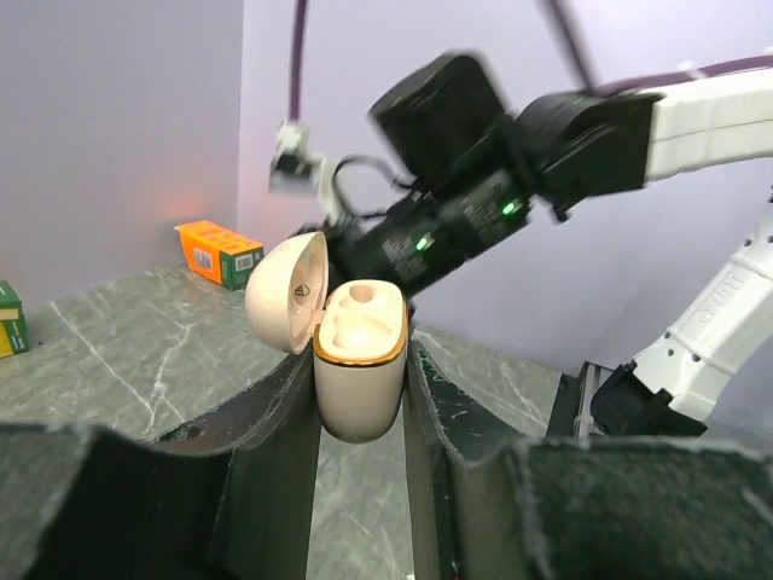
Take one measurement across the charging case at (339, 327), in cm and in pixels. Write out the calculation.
True size ~ 5.1 cm
Opposite edges: (279, 246), (398, 407)
Apparent size = sqrt((398 - 279)**2 + (407 - 246)**2) = 200 px
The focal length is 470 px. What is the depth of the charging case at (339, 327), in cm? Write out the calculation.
Distance from the camera = focal length * true size / apparent size = 470 * 5.1 / 200 = 12.0 cm
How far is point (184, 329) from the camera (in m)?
0.682
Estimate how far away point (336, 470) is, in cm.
48.9
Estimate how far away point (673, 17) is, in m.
0.562
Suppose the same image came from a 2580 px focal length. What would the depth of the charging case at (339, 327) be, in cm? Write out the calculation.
Distance from the camera = focal length * true size / apparent size = 2580 * 5.1 / 200 = 65.8 cm
